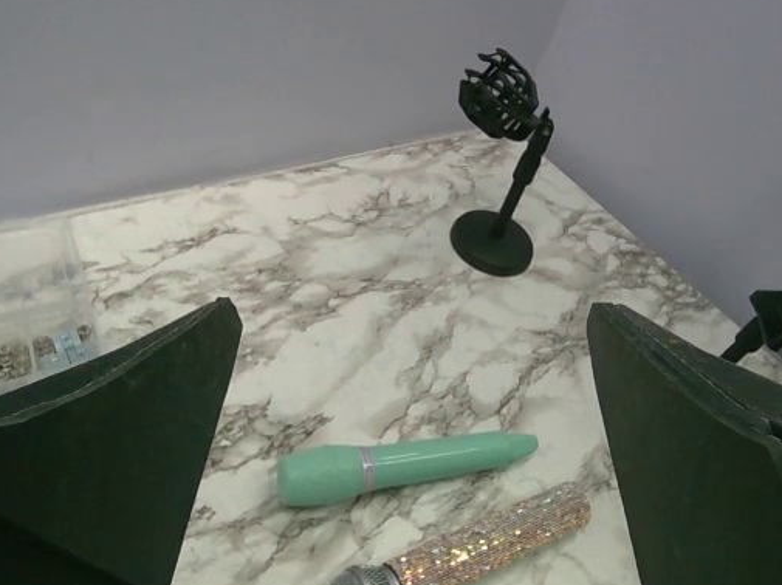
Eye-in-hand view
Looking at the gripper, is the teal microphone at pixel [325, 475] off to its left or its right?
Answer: left
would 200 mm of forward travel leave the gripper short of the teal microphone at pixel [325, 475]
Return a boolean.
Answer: false
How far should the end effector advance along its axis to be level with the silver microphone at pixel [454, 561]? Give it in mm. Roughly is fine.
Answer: ~25 mm
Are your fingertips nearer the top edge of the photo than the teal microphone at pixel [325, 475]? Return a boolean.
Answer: true
